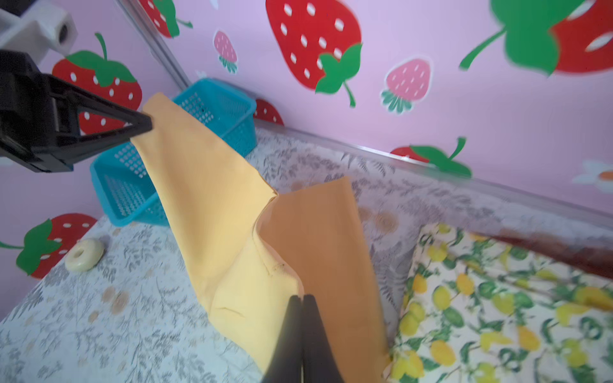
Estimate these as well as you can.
Operator: What is the true 3D distance from the spot at column 343, row 301 to the red plaid skirt located at column 547, row 245? Measure in inches. Roughly is fine. Just the number.
Robot: 12
Operator: What is the true 3D distance from the spot at column 405, row 89 to the spot at column 159, row 39? Measure in inches. Roughly is fine. Just the number.
Robot: 26
Operator: What is the true 3D distance from the spot at column 195, row 324 to the spot at column 509, row 79? Measure in inches. Roughly is fine. Just the number.
Robot: 22
Operator: What is the true 3D distance from the spot at column 545, row 52 to the spot at column 115, row 329? Measure in inches. Roughly is fine. Just the number.
Robot: 29
Operator: Estimate the camera's range to the spot at column 159, row 39. Measure in inches. Roughly is fine. Just the number.
Robot: 23
Operator: Can you tell me whether the spot at column 115, row 329 or the spot at column 509, row 79 is closer to the camera?
Robot: spot at column 509, row 79
Operator: Which one's nearer, the red plaid skirt located at column 547, row 245 or the spot at column 545, row 52?
Robot: spot at column 545, row 52
Operator: Tell me how far into the scene the spot at column 195, row 324 sits, measured from the camera. Measure in inches. Roughly is fine. Just the number.
Robot: 14
